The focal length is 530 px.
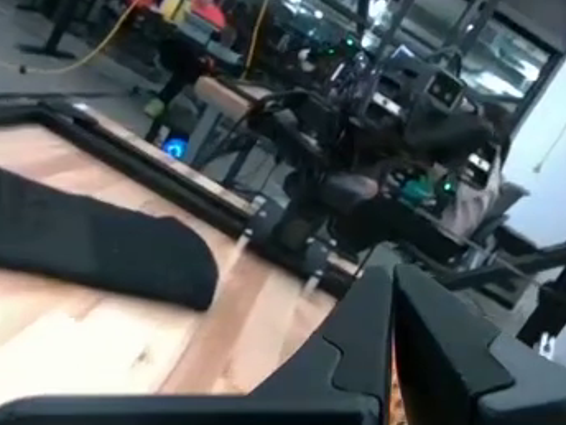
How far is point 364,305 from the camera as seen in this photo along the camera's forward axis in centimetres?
8.4

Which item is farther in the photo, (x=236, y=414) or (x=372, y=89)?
(x=372, y=89)

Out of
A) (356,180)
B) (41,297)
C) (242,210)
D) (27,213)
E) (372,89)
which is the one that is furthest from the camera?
(242,210)

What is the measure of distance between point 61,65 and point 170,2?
3.093ft

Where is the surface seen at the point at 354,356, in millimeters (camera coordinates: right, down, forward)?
(9, 18, 67)

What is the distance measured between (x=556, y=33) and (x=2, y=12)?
4.318 meters

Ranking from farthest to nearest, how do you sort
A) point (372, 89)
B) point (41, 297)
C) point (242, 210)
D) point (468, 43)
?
1. point (468, 43)
2. point (242, 210)
3. point (372, 89)
4. point (41, 297)

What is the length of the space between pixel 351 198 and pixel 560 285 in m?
0.325

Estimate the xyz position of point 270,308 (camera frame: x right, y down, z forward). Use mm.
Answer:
(-12, 107, 603)

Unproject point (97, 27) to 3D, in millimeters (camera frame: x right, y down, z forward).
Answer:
(-1382, -1399, 4133)

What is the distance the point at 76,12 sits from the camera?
13.535 feet

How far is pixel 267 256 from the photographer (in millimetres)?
734

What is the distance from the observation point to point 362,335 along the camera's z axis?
7.3 cm

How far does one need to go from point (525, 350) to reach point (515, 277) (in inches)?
28.41

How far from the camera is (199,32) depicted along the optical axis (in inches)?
140.05

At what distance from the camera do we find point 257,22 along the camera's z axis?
3713 millimetres

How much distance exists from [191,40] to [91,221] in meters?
3.291

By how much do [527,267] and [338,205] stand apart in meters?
0.282

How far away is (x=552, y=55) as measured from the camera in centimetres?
391.0

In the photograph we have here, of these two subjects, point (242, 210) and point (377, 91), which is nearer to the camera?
point (377, 91)

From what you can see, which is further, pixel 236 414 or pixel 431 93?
pixel 431 93

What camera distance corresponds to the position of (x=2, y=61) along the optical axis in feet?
11.675

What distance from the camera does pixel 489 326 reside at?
7.3 cm
